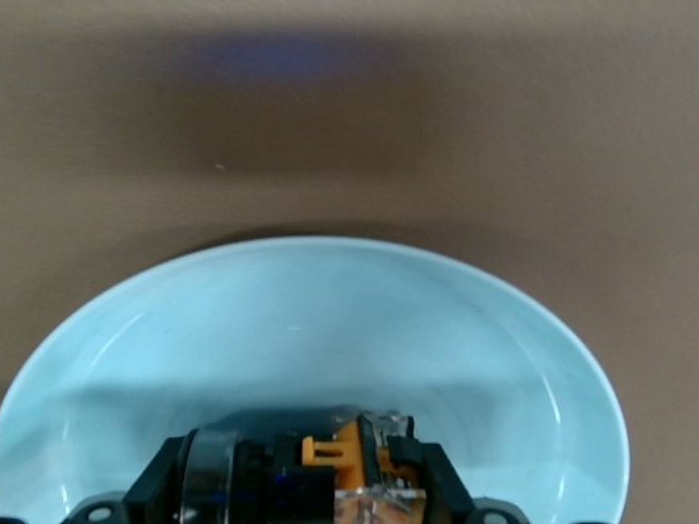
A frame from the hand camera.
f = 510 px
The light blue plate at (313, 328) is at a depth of 0.142 m.
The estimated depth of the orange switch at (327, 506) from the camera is 0.127 m.
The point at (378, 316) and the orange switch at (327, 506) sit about 0.051 m from each other.
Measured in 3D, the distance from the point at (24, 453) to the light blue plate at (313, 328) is 0.089 m.
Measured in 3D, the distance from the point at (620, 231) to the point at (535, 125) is 0.039 m.
